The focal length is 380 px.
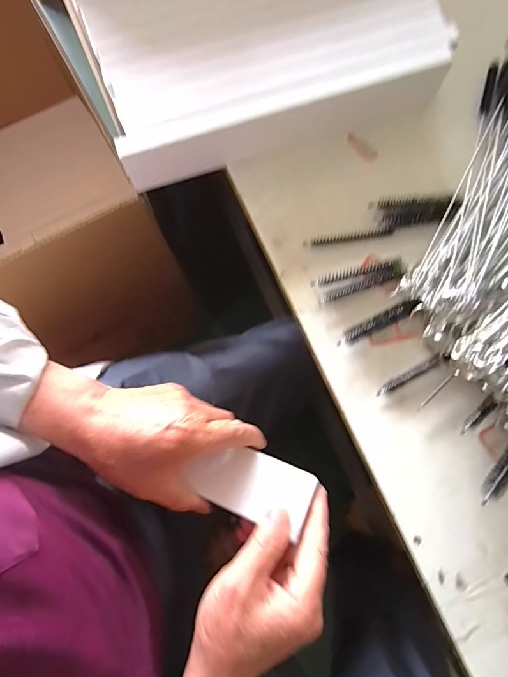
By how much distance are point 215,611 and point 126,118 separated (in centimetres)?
39.7

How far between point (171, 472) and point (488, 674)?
27.3 cm

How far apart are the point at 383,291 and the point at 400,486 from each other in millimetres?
167

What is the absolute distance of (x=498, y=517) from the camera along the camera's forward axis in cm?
29.6

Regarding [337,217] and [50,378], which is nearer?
[50,378]

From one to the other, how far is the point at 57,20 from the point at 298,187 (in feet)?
4.624

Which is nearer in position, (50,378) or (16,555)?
(16,555)

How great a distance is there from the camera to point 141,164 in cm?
33.6

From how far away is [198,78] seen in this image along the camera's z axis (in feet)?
1.099

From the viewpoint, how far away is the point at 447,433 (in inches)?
12.32

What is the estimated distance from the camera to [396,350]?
0.325m

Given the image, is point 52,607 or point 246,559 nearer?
point 52,607

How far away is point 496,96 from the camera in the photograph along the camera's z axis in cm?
36.3

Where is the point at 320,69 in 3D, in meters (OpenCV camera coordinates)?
(0.060, -0.240, 0.335)

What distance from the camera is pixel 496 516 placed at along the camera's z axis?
0.297m

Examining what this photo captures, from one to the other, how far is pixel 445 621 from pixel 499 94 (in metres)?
0.466

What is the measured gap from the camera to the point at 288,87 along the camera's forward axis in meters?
0.332

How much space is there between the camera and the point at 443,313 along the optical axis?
1.017 ft

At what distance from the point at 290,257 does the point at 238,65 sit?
0.175m

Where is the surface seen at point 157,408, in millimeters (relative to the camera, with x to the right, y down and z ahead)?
(-77, 56, 300)

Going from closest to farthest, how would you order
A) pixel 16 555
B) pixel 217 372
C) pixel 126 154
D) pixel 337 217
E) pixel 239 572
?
pixel 16 555, pixel 239 572, pixel 126 154, pixel 337 217, pixel 217 372

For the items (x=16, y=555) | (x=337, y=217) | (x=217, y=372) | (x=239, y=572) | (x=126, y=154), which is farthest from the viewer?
(x=217, y=372)

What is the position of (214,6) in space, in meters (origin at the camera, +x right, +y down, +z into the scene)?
(-0.037, -0.308, 0.348)
